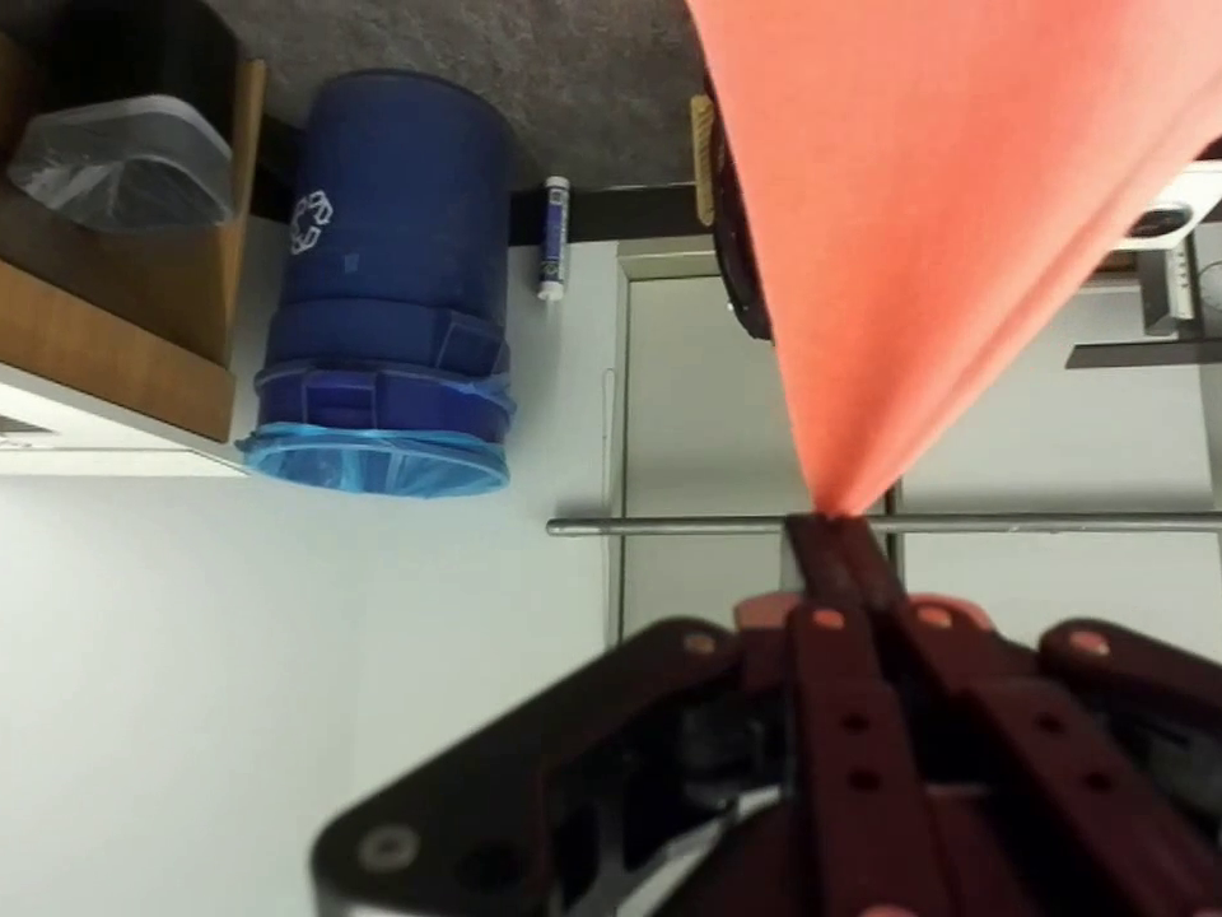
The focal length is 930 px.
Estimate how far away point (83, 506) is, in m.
2.232
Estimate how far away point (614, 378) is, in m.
2.669
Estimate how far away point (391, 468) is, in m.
2.265
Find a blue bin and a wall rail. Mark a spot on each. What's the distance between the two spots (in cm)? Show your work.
Blue bin: at (388, 280), depth ≈ 214.7 cm
Wall rail: at (1101, 522), depth ≈ 218.7 cm
Gap in the image plane ≈ 175.0 cm
Depth gap = 218.7 − 214.7 = 4.0 cm
Total distance = √(gap in the image plane² + depth gap²) = √(175.0² + 4.0²) = 175.0 cm
